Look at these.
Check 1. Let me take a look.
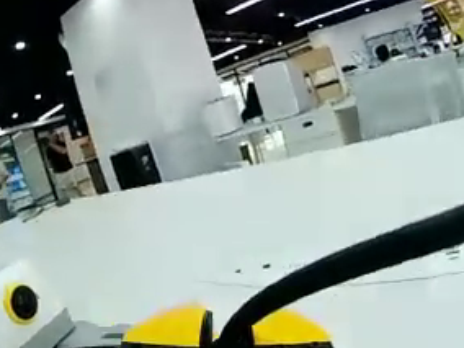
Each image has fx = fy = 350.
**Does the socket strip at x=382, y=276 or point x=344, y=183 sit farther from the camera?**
Point x=344, y=183

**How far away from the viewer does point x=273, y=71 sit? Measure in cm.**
232 centimeters

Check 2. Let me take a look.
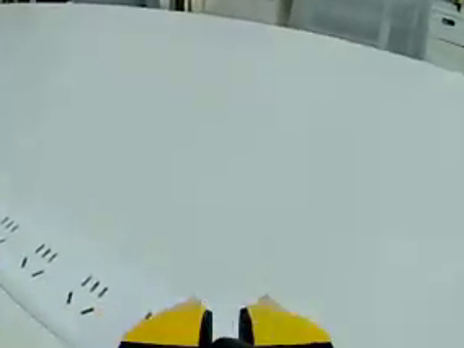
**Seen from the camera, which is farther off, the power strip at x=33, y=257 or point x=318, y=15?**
Point x=318, y=15

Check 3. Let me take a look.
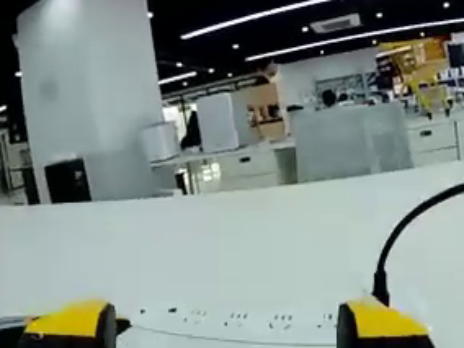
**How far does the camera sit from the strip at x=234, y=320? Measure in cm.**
30 centimeters

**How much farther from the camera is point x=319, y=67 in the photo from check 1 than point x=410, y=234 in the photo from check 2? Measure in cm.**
254 centimeters

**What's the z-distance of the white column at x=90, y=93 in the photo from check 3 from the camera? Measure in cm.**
262 centimeters

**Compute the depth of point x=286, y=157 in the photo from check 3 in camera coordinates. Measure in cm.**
232 centimeters

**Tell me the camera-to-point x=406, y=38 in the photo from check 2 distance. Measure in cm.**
90 centimeters

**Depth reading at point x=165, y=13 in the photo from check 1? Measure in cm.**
303 centimeters

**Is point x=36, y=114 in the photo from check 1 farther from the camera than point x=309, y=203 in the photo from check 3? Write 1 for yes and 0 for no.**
1

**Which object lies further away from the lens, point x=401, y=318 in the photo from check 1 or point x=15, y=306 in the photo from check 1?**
Point x=401, y=318 in the photo from check 1

